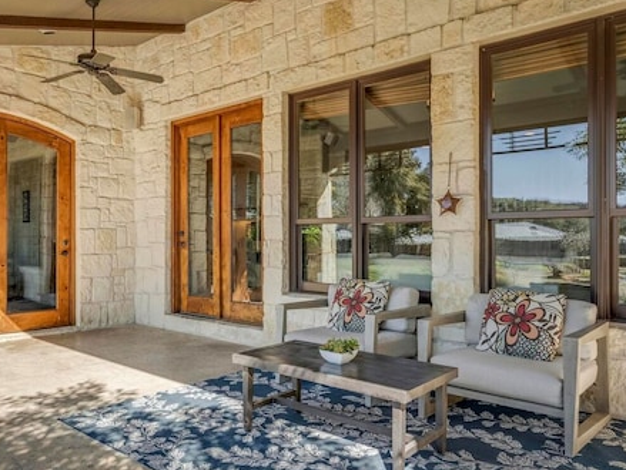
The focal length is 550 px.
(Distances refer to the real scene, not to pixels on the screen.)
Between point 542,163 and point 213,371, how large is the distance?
307cm

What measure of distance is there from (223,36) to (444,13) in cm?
269

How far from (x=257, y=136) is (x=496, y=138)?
2653 mm

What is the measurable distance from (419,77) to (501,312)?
7.08ft

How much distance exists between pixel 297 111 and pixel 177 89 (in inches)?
74.7

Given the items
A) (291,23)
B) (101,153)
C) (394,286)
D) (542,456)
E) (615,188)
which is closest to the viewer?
(542,456)

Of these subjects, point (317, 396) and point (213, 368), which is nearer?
point (317, 396)

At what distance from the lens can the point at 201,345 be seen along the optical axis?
5.79m

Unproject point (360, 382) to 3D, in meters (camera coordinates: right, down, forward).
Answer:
(0.23, 0.73, 2.77)

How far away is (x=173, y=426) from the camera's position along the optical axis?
10.9 feet

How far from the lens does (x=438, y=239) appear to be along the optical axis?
14.5 feet

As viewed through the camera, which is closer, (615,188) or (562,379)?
(562,379)

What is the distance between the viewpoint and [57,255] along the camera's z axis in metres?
6.54

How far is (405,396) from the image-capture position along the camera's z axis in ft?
8.53

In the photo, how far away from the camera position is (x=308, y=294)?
17.6 ft

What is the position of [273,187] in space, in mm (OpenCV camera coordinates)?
(-414, -489, 5633)

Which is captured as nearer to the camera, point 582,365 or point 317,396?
point 582,365

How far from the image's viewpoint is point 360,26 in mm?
4871

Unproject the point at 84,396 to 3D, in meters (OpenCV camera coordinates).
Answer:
(-1.67, 1.19, 3.95)

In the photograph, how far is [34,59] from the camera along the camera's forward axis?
617cm

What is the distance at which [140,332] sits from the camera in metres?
6.54

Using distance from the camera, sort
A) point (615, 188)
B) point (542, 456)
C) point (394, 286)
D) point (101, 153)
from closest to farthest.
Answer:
point (542, 456) → point (615, 188) → point (394, 286) → point (101, 153)

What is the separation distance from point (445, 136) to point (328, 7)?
1.74 m
